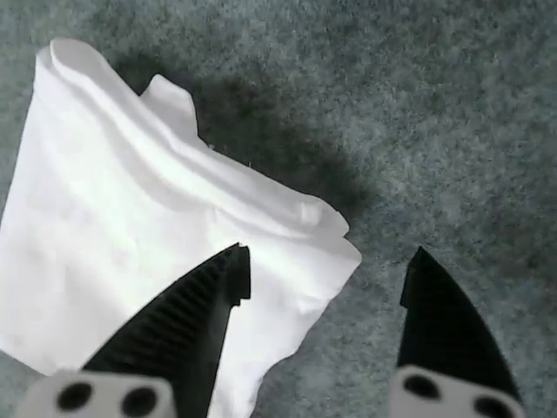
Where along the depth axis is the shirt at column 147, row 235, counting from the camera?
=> approximately 19.0 cm
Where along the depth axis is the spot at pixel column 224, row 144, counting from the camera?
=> approximately 17.9 cm
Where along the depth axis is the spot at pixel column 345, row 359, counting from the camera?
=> approximately 19.6 cm
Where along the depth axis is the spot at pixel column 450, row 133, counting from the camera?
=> approximately 16.0 cm
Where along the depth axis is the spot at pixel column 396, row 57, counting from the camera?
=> approximately 15.7 cm
